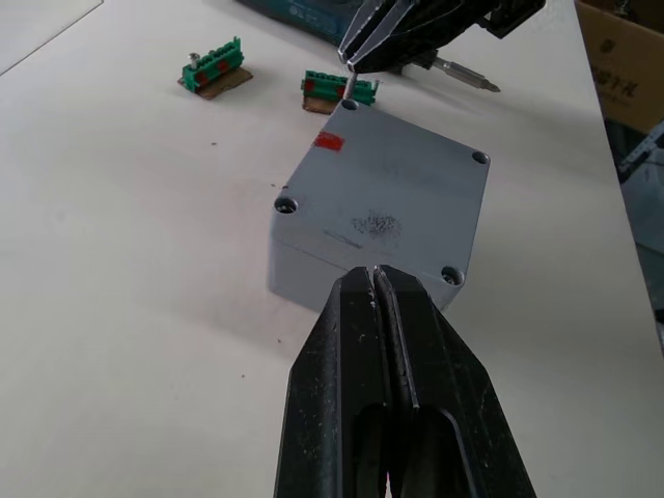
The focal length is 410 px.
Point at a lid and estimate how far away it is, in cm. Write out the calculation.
Position in the image: (399, 191)
Opposite edges: (300, 164), (474, 235)
Span in pixels = √((474 - 300)² + (235 - 164)²) = 188 px
Physical span ≈ 7.0 cm
Distance = focal length × physical span / span in pixels = 410 × 7.0 / 188 = 15.3 cm
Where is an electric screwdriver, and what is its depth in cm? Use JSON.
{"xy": [461, 72], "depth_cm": 31.5}
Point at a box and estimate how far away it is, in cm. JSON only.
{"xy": [379, 224], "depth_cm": 14.6}
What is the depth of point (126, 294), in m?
0.173
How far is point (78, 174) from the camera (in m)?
0.204
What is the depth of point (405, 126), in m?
0.181
